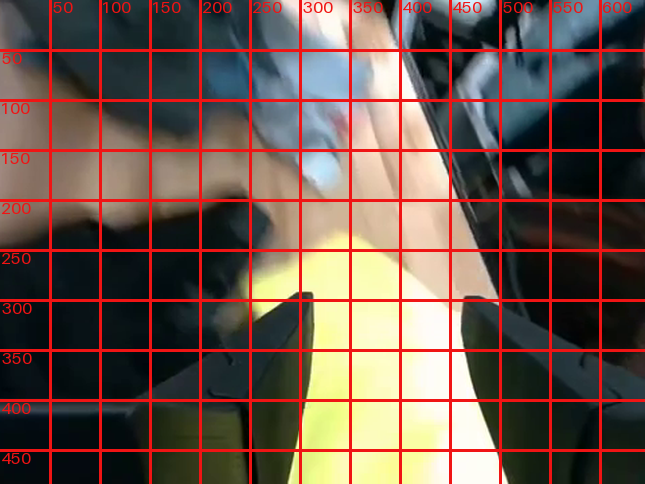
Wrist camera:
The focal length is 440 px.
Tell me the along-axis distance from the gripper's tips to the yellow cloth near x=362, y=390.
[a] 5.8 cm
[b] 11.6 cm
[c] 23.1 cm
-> b
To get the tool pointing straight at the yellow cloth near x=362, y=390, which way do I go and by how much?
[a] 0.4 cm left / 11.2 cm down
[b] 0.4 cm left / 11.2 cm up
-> a
